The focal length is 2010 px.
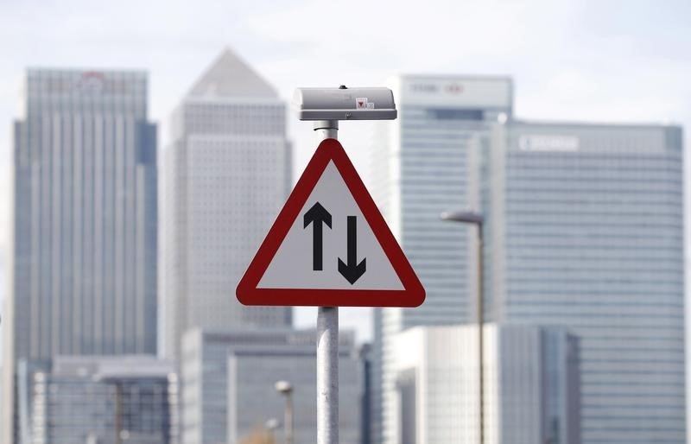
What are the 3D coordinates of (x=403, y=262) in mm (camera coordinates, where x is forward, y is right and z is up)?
(9789, 284, -196)

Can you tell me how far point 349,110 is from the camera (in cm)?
957

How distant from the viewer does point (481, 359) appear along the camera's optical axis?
39.8 meters

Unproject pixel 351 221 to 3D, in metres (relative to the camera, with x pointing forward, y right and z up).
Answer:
(9.71, 0.03, 0.00)

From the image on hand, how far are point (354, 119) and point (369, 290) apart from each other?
83 cm

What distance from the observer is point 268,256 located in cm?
967

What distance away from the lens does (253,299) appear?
31.6 feet

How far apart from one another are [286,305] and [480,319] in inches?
1195

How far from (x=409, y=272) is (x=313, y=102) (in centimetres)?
96

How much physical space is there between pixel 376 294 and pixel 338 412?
709mm

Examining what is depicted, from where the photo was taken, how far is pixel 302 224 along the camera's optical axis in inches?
380

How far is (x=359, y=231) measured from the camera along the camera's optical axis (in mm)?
9727

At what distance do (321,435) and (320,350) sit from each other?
398 mm

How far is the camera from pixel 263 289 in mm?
9680

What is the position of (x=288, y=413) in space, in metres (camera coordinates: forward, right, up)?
(71.19, -2.01, -6.79)

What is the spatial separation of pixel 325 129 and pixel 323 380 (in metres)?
1.28

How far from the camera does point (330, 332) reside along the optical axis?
9.40 meters

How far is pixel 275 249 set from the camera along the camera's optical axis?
9664 mm
